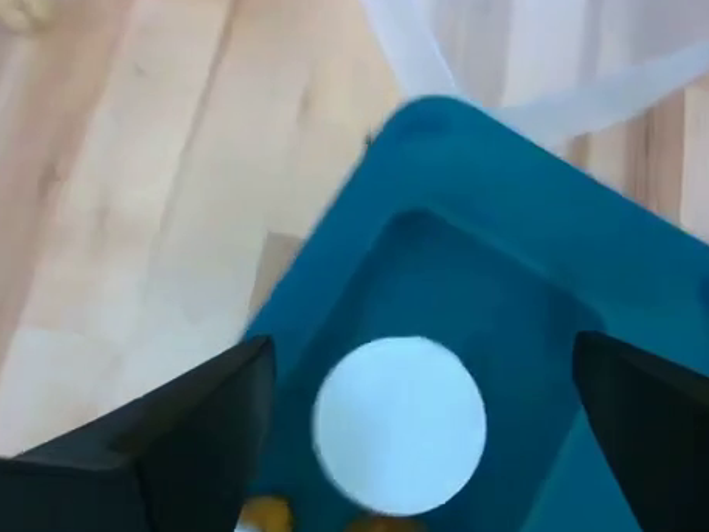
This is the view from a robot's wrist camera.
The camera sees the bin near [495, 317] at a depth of 207 mm.
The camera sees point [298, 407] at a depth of 198 mm.
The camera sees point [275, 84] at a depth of 230 mm.
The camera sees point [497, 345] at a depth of 204 mm.
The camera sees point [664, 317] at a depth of 172 mm.
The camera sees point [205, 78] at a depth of 231 mm.
